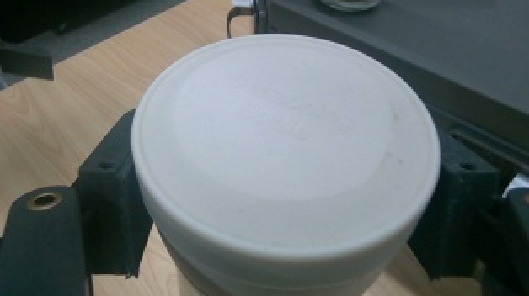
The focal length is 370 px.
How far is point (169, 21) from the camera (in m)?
0.539
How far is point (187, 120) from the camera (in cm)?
7.4
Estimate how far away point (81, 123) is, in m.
0.394
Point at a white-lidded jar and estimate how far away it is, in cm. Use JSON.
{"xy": [287, 142], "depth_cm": 7.0}
